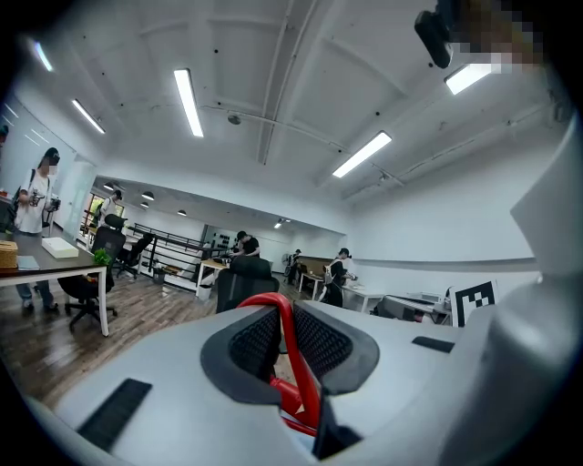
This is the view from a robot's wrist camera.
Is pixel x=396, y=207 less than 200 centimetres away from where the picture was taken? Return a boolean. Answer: false
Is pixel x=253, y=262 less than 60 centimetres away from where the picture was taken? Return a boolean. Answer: false
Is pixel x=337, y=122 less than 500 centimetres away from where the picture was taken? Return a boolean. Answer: true
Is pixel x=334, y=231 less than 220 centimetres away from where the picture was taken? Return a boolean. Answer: false
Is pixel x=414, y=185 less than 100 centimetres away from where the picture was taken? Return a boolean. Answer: false
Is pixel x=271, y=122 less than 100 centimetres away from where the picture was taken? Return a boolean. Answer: false
